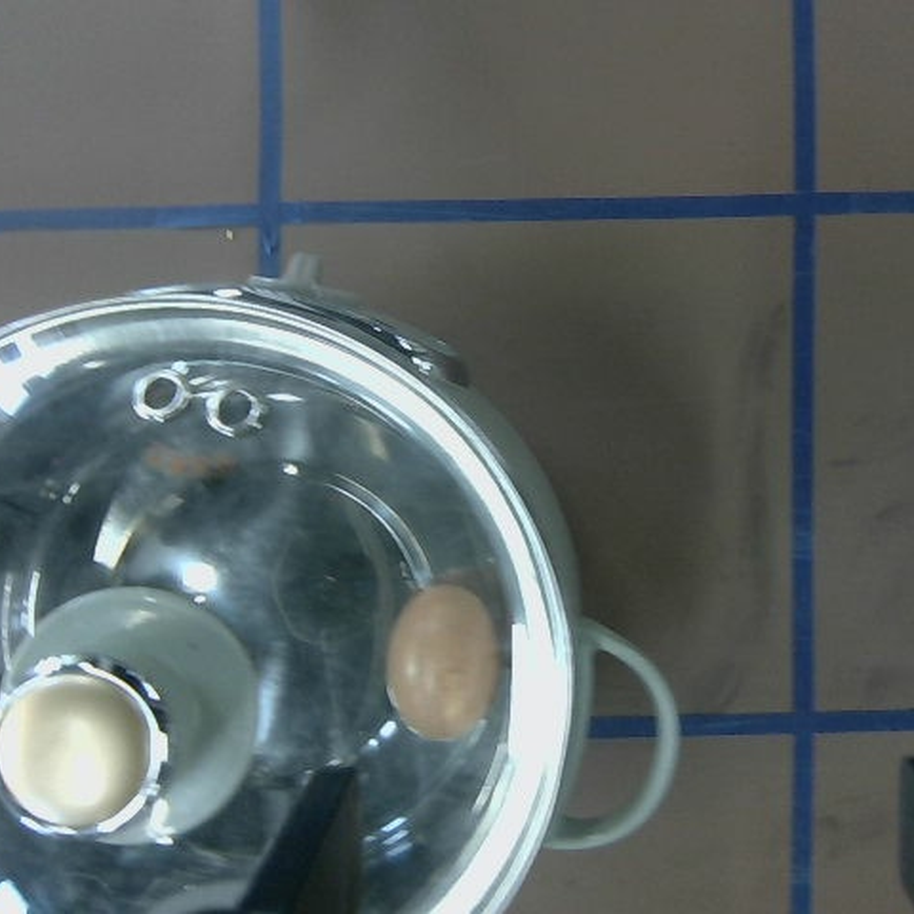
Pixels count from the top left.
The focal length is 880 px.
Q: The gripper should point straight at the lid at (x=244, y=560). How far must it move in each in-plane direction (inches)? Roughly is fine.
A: 5 left, 0 up
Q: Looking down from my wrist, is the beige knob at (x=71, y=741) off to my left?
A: Yes
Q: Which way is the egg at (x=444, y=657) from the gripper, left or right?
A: left
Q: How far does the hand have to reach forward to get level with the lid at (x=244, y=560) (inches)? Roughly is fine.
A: 6
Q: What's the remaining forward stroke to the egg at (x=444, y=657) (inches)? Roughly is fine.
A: 5
